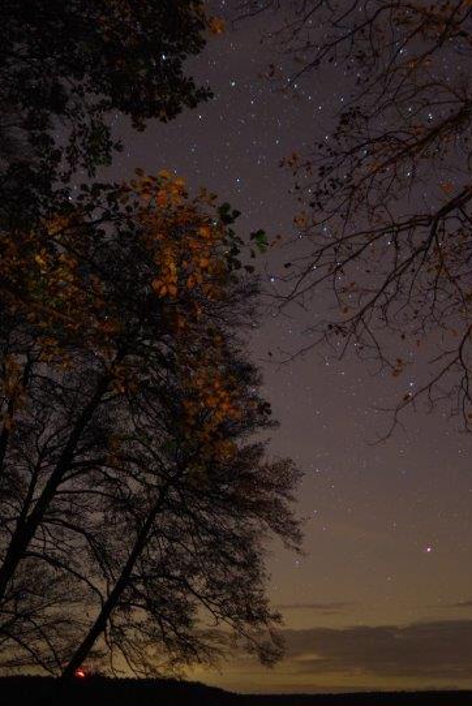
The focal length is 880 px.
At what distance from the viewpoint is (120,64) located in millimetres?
8123

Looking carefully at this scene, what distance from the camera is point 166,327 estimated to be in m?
8.66

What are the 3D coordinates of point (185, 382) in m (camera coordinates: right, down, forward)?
(-0.48, 0.28, 8.44)

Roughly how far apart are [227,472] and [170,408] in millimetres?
5472

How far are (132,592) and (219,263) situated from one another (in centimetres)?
801

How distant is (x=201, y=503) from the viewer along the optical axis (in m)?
14.6

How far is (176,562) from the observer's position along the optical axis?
14697 millimetres

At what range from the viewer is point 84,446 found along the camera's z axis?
13958 mm

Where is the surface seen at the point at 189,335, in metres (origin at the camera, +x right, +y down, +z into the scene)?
(-0.46, -0.18, 8.79)

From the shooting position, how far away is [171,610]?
1446 cm

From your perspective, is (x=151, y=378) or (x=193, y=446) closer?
(x=151, y=378)

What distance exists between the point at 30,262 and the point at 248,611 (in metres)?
8.86

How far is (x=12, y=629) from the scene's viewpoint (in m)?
14.3

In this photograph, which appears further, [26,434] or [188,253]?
[26,434]

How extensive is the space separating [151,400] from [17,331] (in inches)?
93.5

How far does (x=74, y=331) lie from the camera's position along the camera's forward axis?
7870 millimetres

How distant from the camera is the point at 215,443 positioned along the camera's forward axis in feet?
27.9

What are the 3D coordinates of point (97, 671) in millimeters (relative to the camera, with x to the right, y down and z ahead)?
(-2258, 5193, 14539)

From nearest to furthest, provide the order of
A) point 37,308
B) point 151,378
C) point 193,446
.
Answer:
point 37,308 → point 151,378 → point 193,446

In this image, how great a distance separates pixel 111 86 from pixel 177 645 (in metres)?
9.53

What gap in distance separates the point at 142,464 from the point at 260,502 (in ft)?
9.85

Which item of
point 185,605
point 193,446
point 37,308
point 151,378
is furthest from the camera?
point 185,605

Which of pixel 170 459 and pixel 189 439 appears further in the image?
pixel 170 459
